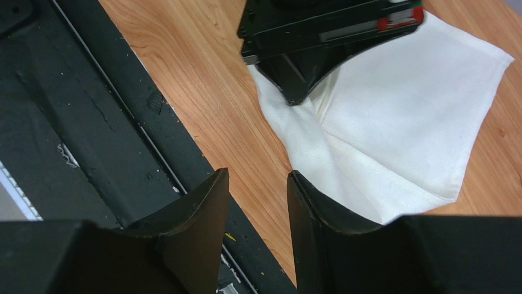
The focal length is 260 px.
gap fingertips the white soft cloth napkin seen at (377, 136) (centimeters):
16.5
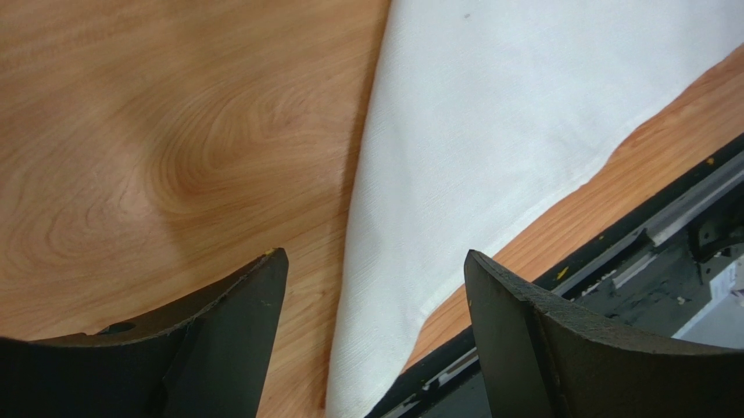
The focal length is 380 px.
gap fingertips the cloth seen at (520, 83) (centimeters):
15.8
